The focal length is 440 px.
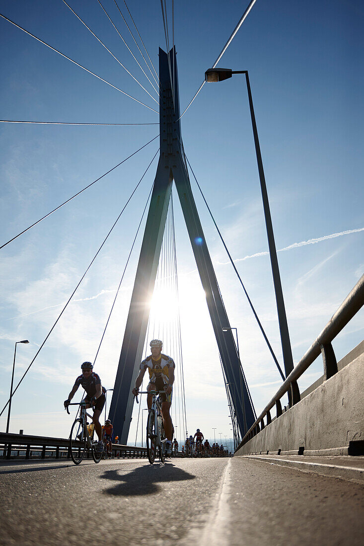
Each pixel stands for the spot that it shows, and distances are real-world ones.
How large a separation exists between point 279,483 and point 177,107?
21274 millimetres

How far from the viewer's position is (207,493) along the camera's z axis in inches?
92.2

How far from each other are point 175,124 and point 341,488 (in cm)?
2056

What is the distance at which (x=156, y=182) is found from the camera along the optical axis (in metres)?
19.4

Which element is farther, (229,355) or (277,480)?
(229,355)

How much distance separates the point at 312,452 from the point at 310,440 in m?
0.19

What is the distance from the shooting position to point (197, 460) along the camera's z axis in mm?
9889

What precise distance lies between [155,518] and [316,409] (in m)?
2.28

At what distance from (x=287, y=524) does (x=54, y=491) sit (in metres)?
1.80

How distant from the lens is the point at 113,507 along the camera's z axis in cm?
192

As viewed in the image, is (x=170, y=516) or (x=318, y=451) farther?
(x=318, y=451)

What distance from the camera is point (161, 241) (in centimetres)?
1938

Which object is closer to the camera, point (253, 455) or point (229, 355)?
point (253, 455)

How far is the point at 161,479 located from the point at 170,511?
1.81 m

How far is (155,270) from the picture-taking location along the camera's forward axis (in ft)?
60.9

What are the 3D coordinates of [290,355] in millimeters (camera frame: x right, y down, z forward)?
(1938, 1484, 7917)

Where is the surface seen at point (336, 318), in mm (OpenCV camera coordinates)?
(1089, 317, 3109)

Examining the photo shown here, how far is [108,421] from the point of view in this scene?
1472cm

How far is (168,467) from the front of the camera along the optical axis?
17.2 ft

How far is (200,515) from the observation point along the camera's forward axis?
1599 mm

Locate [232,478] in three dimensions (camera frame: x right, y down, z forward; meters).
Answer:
(0.37, 1.49, 3.22)

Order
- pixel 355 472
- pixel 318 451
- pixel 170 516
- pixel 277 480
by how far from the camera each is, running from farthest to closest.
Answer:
1. pixel 318 451
2. pixel 277 480
3. pixel 355 472
4. pixel 170 516

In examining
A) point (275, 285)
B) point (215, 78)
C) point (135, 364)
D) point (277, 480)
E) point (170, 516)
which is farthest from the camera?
point (135, 364)
